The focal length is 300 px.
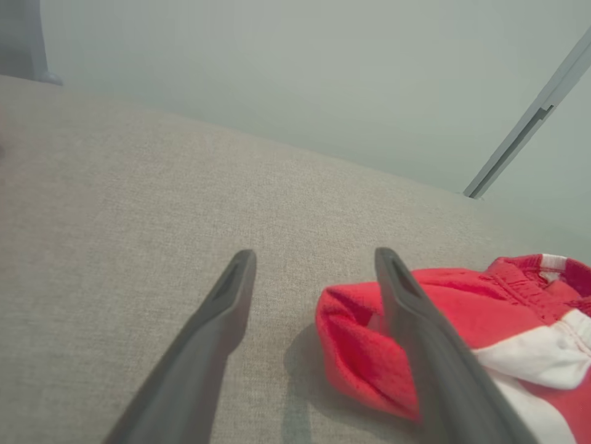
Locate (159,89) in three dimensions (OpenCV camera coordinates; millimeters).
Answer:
(-259, -253, 605)

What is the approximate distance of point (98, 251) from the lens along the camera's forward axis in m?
0.17

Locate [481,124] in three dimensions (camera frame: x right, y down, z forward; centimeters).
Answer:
(41.4, -21.9, 65.0)

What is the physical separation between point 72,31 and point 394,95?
590 mm

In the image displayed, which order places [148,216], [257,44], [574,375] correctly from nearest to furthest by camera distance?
[574,375] < [148,216] < [257,44]

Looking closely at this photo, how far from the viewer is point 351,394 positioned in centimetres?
12.5

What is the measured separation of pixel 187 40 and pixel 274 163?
0.39 meters

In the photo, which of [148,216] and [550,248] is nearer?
[148,216]

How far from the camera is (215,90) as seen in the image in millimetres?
606

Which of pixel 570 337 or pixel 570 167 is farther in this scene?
pixel 570 167

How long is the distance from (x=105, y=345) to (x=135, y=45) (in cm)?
58.7

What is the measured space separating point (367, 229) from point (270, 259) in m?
0.10

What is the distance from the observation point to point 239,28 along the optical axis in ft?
1.77

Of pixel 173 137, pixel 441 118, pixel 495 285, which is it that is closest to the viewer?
pixel 495 285

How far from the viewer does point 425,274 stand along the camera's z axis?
17.1cm

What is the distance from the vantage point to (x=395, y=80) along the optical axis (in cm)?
59.4

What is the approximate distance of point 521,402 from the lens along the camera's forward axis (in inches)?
4.68

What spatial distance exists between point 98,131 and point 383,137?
0.55 m

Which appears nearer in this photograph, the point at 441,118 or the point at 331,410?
the point at 331,410

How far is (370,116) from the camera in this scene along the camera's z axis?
64.1 centimetres

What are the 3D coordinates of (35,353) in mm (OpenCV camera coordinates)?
(-108, 55, 128)

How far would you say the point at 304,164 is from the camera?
1.103 ft

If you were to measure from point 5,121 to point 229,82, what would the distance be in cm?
41.5
